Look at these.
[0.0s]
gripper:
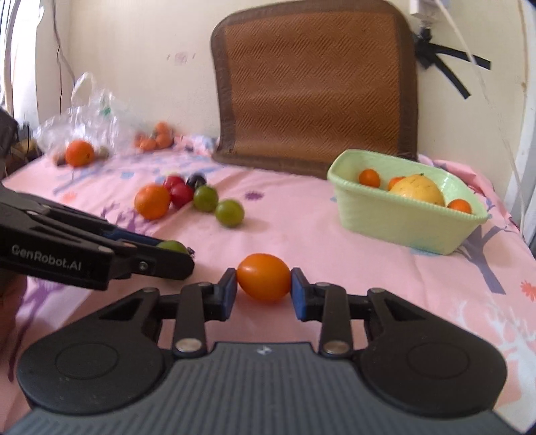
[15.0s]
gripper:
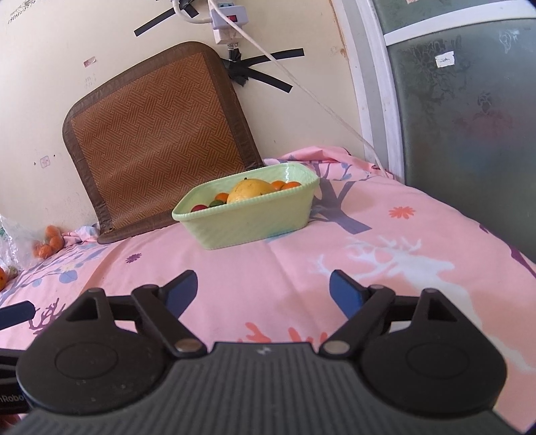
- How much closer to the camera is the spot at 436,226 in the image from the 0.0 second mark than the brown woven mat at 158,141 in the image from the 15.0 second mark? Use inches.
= 10.7
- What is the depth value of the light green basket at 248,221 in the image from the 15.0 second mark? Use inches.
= 10.6
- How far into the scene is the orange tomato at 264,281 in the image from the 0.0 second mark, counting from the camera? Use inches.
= 5.2
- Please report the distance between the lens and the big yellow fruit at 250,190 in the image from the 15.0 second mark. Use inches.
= 10.7
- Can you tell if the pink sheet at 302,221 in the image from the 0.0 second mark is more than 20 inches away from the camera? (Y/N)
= N
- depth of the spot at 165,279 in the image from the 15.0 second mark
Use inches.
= 9.8
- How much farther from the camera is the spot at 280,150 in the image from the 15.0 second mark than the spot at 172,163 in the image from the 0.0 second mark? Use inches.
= 3.2
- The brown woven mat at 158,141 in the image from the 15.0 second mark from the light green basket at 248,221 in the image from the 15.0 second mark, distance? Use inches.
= 12.3
